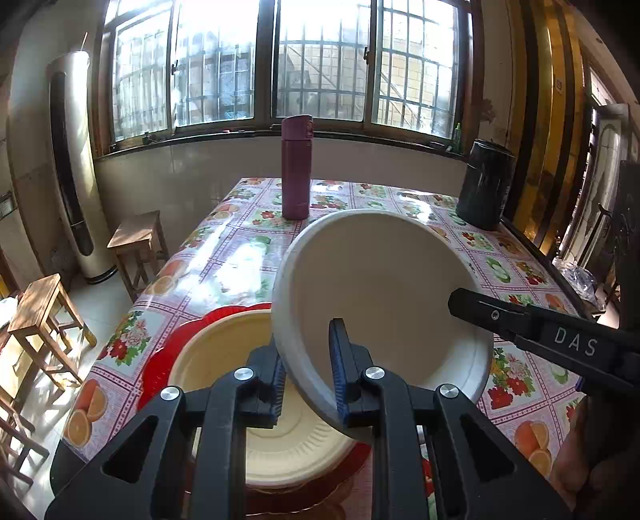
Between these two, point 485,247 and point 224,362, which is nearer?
point 224,362

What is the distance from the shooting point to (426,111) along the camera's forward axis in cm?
132.6

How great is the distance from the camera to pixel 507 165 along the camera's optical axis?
1.512ft

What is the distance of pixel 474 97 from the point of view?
1.020m

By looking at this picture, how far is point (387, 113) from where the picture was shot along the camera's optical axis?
135.9cm

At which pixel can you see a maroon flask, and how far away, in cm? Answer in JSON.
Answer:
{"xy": [296, 168], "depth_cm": 47.8}

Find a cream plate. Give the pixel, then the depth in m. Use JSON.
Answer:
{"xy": [224, 352], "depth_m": 0.189}

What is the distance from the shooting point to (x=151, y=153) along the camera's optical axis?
1.299 m

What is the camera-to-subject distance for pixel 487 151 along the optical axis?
474mm

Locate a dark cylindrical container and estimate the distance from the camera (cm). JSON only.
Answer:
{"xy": [485, 184], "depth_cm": 52.4}

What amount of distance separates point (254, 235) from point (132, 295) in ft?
3.802

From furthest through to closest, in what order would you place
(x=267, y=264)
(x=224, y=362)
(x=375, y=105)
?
(x=375, y=105) → (x=267, y=264) → (x=224, y=362)

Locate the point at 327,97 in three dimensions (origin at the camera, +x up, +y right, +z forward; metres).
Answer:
(1.069, 0.124, 1.335)

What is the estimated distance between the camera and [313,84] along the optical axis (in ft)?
4.217

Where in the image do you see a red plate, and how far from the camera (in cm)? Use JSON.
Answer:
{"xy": [160, 360], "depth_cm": 19.5}

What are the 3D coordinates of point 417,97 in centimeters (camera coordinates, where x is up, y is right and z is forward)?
(112.8, 74.8, 128.3)

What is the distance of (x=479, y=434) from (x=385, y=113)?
1738 millimetres

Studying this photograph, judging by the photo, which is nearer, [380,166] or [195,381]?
[195,381]

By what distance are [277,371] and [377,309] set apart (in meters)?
0.094

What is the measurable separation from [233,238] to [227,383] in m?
0.407

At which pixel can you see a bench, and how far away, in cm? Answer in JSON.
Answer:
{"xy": [137, 232], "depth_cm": 105.8}

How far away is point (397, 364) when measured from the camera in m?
0.141

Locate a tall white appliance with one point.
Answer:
(76, 168)
